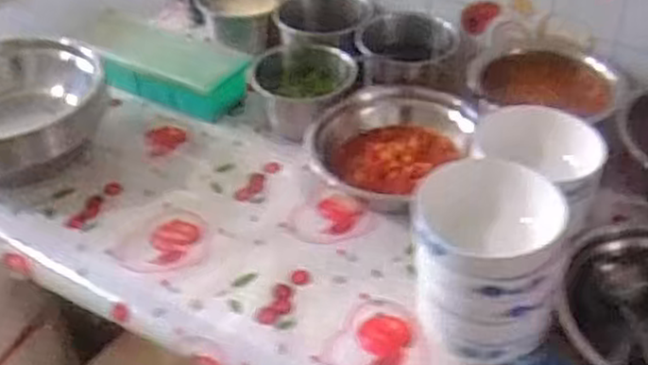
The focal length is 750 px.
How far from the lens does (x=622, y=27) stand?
3.134 ft

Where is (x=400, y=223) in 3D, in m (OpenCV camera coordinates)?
(0.098, 0.052, 0.958)

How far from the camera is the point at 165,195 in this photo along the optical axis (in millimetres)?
1037

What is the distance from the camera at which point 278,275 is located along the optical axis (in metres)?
0.928

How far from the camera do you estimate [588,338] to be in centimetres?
76.2

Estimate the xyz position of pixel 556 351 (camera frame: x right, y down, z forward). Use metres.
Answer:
(0.247, 0.179, 0.786)

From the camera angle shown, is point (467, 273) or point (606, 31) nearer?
point (467, 273)

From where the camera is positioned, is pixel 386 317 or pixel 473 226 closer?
pixel 473 226

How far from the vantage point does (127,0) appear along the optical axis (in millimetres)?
1538

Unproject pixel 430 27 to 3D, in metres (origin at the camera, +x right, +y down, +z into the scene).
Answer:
(0.167, -0.242, 1.155)

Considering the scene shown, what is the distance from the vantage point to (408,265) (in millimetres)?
918

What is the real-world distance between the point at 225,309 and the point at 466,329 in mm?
296

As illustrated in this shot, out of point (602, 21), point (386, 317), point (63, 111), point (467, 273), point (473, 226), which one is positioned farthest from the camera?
point (63, 111)

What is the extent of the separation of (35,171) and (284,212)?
333 mm

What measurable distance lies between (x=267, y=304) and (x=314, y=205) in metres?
0.170

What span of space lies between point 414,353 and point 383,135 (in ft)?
1.100

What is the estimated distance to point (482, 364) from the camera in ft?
2.556

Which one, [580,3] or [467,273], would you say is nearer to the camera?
[467,273]

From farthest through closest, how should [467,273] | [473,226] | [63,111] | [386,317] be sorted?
[63,111], [386,317], [473,226], [467,273]

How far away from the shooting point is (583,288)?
0.802 metres

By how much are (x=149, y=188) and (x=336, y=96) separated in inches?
11.24

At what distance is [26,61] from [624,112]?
82.0 cm

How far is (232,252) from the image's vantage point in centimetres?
96.2
